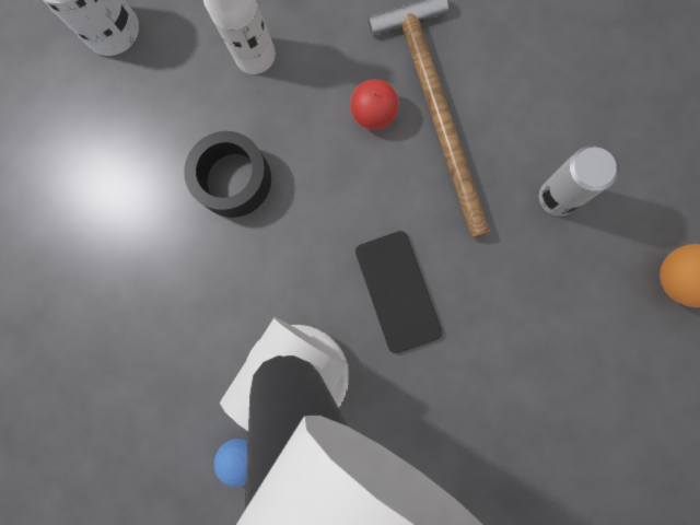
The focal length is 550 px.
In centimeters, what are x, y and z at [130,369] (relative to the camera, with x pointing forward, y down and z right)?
(74.3, 14.5, -29.8)

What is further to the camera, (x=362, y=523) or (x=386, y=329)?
(x=386, y=329)

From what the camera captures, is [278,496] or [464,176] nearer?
[278,496]

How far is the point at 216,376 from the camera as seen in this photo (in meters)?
0.734

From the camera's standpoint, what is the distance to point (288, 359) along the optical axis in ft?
1.843

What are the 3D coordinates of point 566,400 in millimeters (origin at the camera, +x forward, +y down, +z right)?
(700, 177, 277)

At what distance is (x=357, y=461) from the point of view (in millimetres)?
226

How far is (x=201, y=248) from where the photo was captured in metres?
0.760

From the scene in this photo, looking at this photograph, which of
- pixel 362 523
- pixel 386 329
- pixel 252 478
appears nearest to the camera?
pixel 362 523

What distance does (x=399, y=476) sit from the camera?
0.246 meters

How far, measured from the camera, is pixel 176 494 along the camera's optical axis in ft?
2.349

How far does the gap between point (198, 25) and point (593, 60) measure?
568 mm

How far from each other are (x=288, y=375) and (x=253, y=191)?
309mm

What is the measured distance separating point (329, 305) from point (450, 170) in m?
0.244

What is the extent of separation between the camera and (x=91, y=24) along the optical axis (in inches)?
28.65

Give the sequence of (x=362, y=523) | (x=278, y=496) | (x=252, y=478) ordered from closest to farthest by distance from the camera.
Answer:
1. (x=362, y=523)
2. (x=278, y=496)
3. (x=252, y=478)

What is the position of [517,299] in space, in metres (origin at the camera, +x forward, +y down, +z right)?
(0.722, 0.048, 0.222)

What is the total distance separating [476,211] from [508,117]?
15.0 cm

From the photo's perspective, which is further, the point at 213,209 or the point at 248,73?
the point at 248,73

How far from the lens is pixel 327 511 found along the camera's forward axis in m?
0.197

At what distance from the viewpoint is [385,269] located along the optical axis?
73.0 cm

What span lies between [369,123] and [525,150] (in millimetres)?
218

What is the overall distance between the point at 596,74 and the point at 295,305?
0.523m
